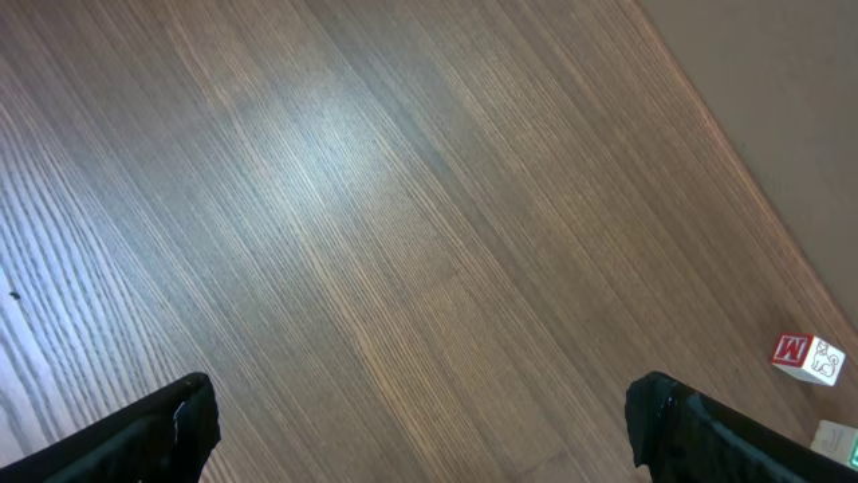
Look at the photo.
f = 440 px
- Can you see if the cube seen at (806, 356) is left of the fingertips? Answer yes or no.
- No.
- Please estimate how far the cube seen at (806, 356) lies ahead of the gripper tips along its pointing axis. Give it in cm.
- ~20.3 centimeters.
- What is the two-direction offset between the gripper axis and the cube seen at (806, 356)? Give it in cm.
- Right 30.6 centimeters / down 16.4 centimeters.
